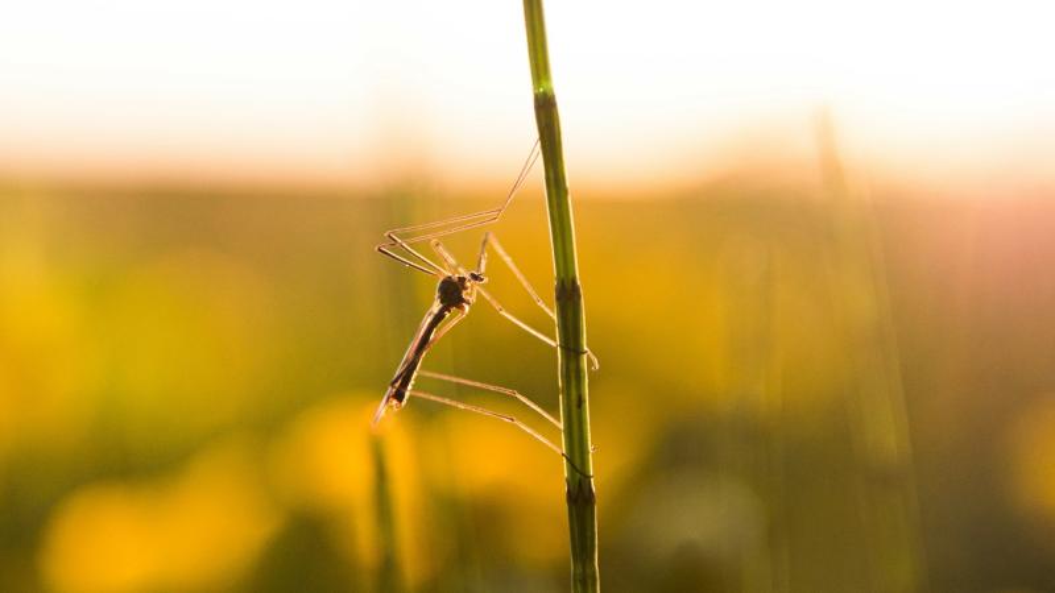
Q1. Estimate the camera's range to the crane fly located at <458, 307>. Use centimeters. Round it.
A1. 17 cm

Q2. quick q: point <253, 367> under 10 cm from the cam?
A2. no

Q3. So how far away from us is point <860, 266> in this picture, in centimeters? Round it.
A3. 14 cm

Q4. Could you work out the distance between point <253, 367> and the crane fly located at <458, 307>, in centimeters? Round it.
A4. 5 cm

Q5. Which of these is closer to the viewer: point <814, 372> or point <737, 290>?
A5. point <737, 290>

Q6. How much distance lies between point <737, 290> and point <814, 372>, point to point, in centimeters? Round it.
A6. 6 cm

